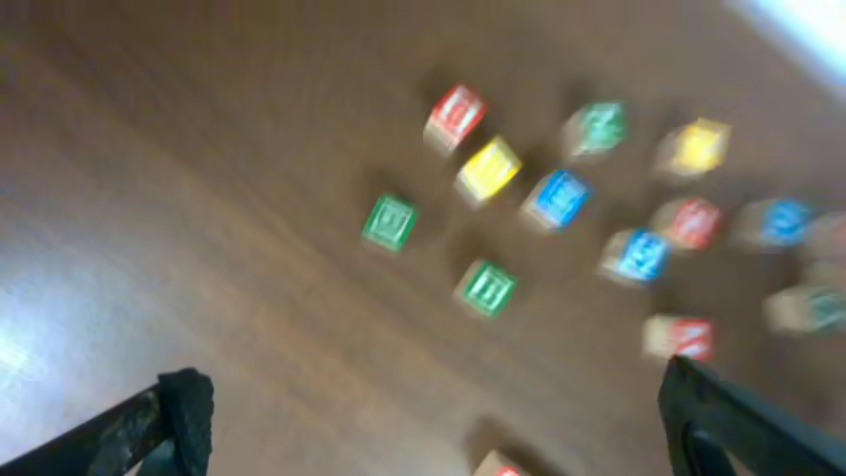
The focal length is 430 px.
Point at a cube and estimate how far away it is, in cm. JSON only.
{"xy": [459, 111], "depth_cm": 32.0}
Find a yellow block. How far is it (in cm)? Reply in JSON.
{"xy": [703, 138], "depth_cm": 33.9}
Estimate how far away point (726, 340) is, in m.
0.368
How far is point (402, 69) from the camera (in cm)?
34.7
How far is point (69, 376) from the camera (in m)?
0.309
